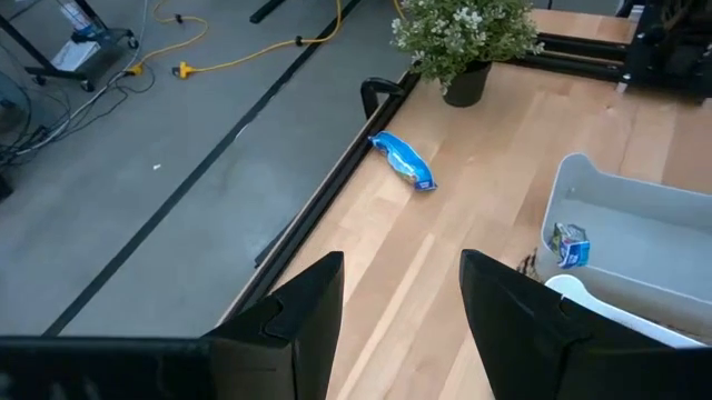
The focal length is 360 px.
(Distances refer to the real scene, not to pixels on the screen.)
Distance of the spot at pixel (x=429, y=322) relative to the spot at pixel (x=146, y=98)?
Looks like 2.67 m.

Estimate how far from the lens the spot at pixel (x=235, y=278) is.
Somewhere near 1.49 m.

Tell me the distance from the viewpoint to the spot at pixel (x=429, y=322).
Looks like 0.42 m.

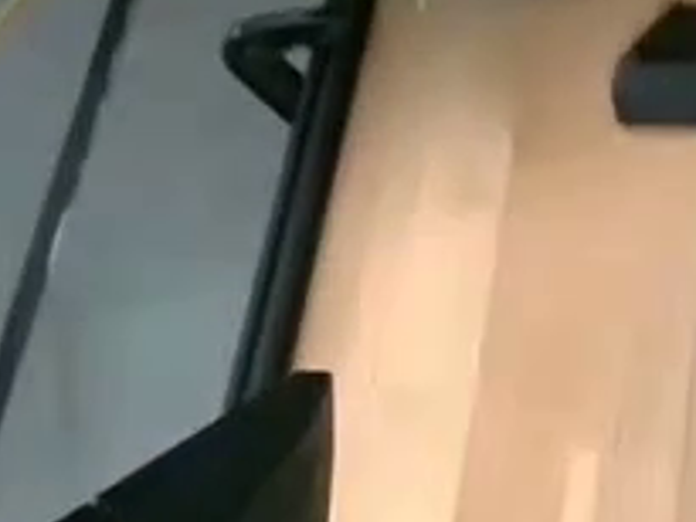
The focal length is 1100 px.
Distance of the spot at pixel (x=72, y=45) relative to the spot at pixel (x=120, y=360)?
Looks like 0.85 m.

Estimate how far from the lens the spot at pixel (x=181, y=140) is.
Somewhere near 2.06 m.

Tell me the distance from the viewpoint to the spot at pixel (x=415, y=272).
Looks like 0.53 m.

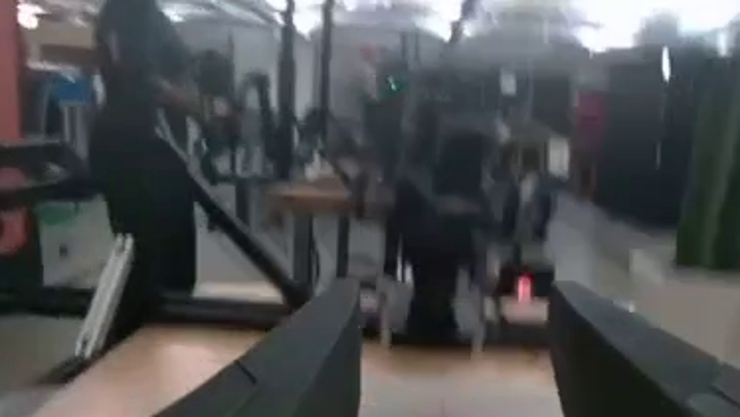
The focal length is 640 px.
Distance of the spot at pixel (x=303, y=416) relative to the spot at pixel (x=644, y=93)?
Looks like 4.44 m.

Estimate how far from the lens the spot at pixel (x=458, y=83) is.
Somewhere near 0.70 m.

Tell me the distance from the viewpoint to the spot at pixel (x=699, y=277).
Looks like 0.57 m.

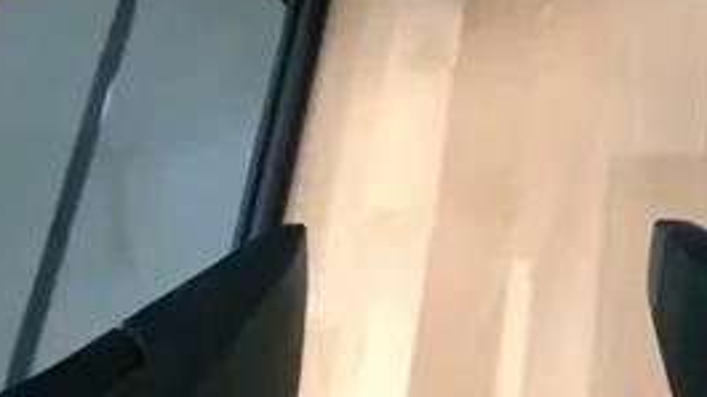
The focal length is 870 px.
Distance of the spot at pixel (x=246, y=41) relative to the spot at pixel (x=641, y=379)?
Looks like 1.62 m.

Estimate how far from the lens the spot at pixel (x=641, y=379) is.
Somewhere near 0.39 m.

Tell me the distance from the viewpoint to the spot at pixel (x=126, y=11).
Looks like 2.19 m.

